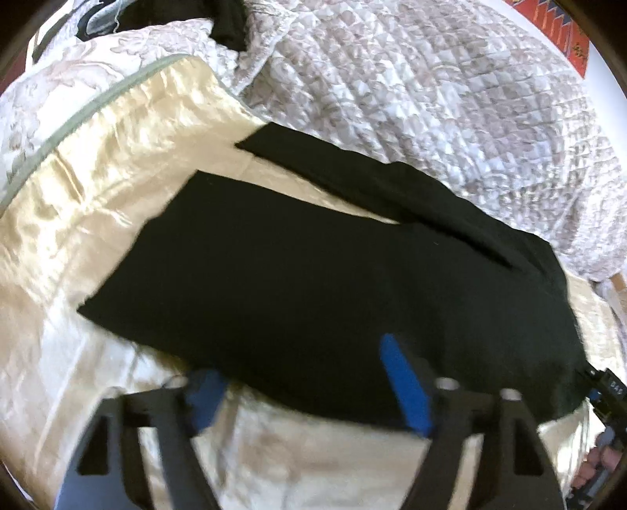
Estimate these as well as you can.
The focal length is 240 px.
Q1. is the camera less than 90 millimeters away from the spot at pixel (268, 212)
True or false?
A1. false

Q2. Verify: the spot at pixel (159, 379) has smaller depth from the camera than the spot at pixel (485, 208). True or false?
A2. true

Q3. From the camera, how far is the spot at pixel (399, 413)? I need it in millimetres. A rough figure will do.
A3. 104 millimeters

